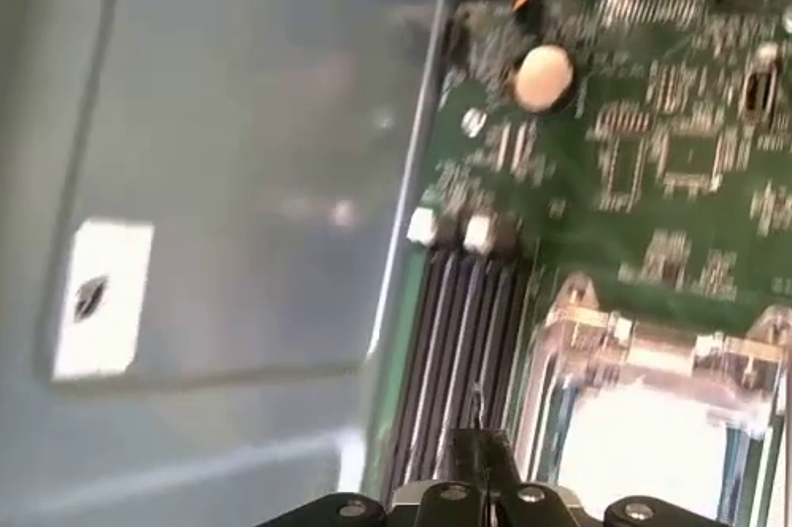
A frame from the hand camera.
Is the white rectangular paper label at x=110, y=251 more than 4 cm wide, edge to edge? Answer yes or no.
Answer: No.
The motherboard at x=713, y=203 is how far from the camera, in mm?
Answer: 178 mm.
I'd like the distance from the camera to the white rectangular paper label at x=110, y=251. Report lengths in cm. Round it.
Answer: 13 cm.
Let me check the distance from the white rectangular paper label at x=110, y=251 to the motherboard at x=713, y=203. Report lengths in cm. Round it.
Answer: 15 cm.
